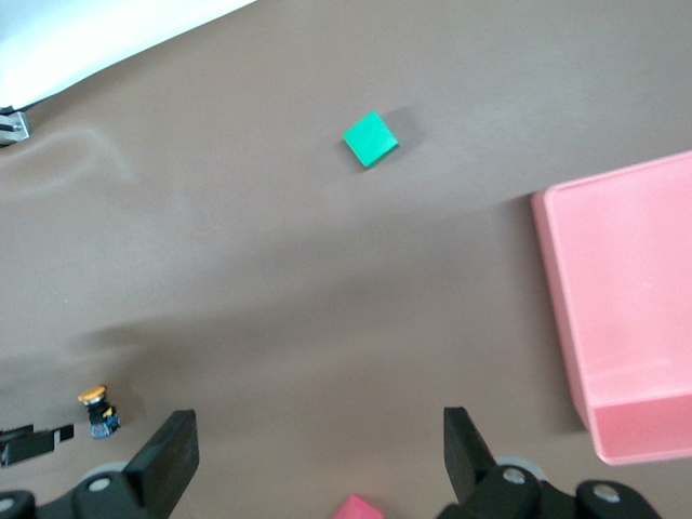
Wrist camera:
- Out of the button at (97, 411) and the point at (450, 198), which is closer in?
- The point at (450, 198)
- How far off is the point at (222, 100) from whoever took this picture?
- 0.569 m
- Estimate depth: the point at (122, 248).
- 0.637 m
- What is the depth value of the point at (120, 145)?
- 0.607 m
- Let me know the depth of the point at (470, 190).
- 0.535 m
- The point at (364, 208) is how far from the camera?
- 0.563 m
